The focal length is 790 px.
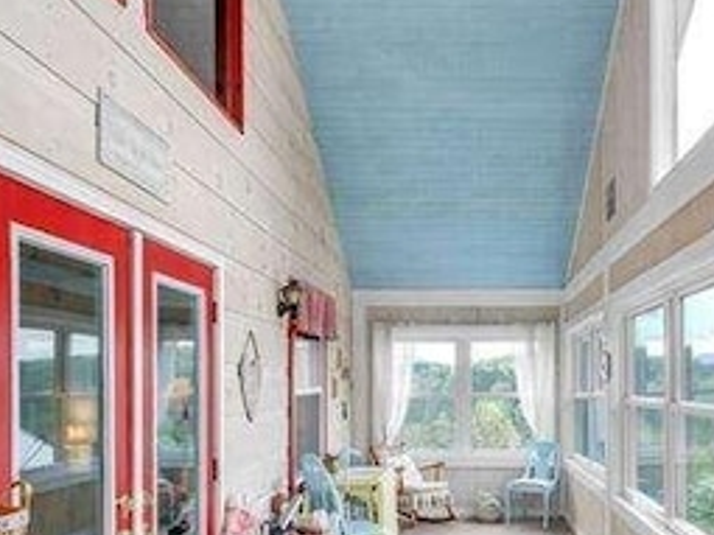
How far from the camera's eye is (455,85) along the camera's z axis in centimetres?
548

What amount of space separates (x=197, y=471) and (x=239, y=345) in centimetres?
77

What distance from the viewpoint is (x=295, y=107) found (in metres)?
5.42

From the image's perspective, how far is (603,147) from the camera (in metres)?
5.52

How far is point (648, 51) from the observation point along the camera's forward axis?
419 centimetres

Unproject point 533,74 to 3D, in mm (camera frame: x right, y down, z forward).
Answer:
(1213, -1276, 5380)

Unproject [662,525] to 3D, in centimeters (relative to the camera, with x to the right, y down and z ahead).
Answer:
(153, 129, 367)

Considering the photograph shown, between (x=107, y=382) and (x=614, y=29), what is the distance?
394cm

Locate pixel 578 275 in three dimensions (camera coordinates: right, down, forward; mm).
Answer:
(1899, 78, 6551)

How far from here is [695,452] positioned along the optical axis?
3.31 meters

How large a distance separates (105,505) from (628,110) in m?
3.65

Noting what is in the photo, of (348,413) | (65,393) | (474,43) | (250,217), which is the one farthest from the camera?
(348,413)

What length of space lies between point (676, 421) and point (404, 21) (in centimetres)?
298

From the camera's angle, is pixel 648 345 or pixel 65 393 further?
pixel 648 345

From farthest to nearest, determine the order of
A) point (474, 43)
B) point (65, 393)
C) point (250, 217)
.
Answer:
point (474, 43)
point (250, 217)
point (65, 393)

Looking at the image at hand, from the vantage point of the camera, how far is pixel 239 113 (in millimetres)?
4155

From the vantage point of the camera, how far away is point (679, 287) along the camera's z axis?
3.55 meters

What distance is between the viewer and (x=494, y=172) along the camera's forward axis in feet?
20.3

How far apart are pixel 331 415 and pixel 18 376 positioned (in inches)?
173

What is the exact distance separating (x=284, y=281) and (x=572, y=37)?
2.41 metres

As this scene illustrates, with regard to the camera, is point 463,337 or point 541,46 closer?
point 541,46

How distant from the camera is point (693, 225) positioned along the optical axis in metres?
3.18
